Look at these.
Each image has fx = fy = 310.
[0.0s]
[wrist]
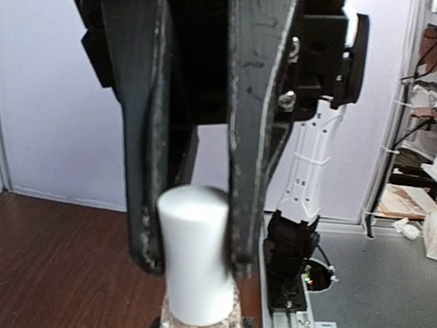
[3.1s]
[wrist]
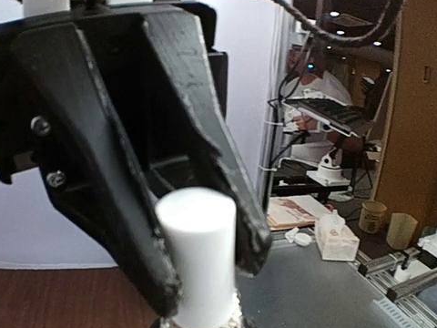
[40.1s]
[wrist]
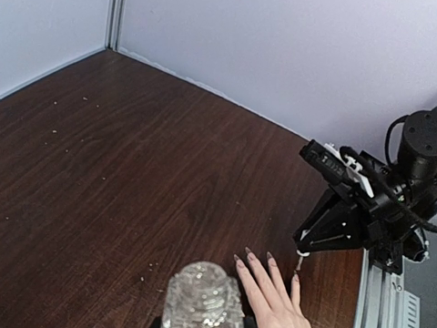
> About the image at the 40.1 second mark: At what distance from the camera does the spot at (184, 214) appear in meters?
0.413
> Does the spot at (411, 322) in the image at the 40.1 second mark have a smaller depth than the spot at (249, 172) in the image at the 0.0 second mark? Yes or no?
No.
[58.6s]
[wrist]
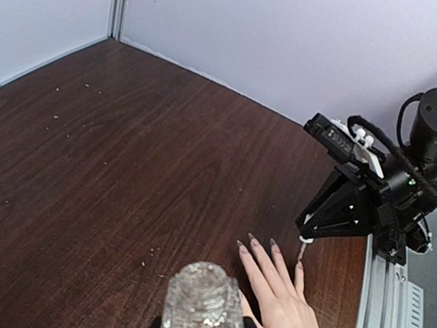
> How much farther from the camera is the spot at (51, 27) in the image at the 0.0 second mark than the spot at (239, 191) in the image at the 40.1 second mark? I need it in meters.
0.125
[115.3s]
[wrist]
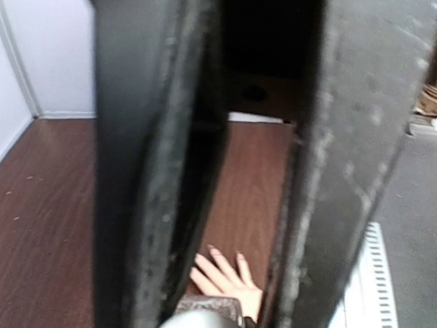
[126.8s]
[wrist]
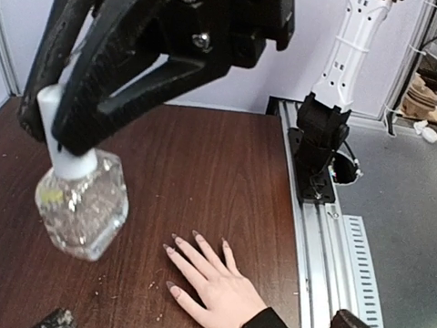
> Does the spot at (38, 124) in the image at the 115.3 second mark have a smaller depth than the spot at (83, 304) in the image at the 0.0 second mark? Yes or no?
No.
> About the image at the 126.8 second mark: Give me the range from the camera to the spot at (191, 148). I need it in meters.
0.583
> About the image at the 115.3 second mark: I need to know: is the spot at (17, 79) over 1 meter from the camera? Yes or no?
No.
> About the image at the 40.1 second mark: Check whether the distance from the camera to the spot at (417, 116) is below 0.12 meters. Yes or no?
No.
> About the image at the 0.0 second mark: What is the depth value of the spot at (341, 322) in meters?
0.454
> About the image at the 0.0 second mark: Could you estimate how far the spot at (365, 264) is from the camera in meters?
0.597
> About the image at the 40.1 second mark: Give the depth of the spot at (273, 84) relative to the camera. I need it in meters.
0.671
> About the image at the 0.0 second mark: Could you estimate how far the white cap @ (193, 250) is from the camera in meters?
0.058
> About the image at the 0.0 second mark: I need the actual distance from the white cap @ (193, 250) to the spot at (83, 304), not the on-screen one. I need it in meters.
0.490
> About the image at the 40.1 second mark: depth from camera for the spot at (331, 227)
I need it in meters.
0.347
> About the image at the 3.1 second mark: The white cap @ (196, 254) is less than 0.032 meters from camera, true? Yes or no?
No.
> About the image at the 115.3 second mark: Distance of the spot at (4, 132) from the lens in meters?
0.663
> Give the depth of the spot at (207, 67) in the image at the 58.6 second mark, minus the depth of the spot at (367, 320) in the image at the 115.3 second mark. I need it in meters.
0.362
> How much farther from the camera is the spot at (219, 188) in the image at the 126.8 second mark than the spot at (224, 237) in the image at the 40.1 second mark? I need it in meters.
0.114
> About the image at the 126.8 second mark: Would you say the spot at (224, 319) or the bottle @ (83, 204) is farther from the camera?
spot at (224, 319)
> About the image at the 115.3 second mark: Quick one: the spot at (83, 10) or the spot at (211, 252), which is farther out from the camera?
spot at (83, 10)
